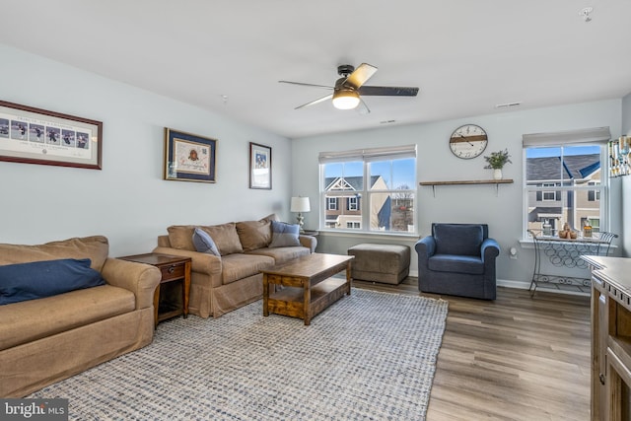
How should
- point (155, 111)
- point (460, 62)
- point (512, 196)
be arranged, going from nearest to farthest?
point (460, 62)
point (155, 111)
point (512, 196)

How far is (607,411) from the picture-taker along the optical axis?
1233mm

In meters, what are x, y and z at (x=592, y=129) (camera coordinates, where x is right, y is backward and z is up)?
(3.46, -3.82, 1.01)

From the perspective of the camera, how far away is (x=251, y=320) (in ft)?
9.94

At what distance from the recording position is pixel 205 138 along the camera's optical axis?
13.6 feet

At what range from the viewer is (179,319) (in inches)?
121

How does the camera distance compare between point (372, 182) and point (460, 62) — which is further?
point (372, 182)

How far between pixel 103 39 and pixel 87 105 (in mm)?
888

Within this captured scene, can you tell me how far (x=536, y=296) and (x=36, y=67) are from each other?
583cm

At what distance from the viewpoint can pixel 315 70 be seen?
2.87 metres

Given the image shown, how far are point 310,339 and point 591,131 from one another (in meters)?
4.25

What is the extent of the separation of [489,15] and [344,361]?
2.62 meters

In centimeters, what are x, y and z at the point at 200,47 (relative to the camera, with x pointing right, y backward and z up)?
(-94, -251, 133)

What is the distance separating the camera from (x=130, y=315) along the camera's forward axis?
2387 mm

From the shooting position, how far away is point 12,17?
2.09 m

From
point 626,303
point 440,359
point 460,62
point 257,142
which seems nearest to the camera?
point 626,303

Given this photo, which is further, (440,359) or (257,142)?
(257,142)

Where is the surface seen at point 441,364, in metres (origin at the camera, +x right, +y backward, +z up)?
(0.93, -2.26, -1.14)

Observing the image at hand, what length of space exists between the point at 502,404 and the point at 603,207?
3.50 metres

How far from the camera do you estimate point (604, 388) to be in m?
1.28

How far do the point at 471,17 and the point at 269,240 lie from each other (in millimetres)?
3635

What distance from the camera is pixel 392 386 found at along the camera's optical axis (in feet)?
6.45

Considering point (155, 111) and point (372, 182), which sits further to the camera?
point (372, 182)
